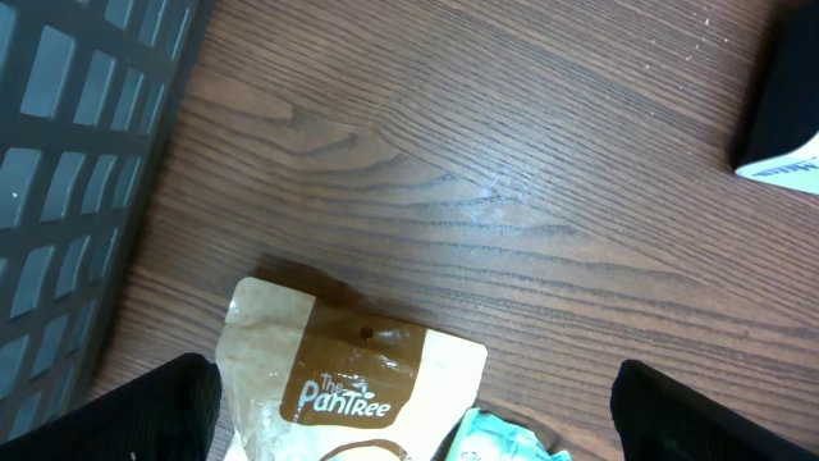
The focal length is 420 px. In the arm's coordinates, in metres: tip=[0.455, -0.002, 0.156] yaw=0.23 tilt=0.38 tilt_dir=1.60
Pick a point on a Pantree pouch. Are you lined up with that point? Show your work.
Pantree pouch: at (351, 383)
Where the gripper would land: (389, 265)
Gap right in the image ≈ -0.021 m
Gap up in the image ≈ -0.061 m
Image right, in the arm's axes = (cos(yaw), sin(yaw)) = (cos(0.23), sin(0.23)) = (0.974, 0.228)
Image up, in the arm's axes = (-sin(yaw), cos(yaw)) = (-0.228, 0.974)
Move = gap right × image right + gap up × image up = -0.021 × (0.974, 0.228) + (-0.061) × (-0.228, 0.974) = (-0.007, -0.064) m
Goal = tip + move = (0.455, -0.002) + (-0.007, -0.064) = (0.448, -0.066) m
Length of the move = √((-0.007)² + (-0.064)²) = 0.064 m
Lined up (within 0.02 m)? 0.064 ≥ 0.02, so no
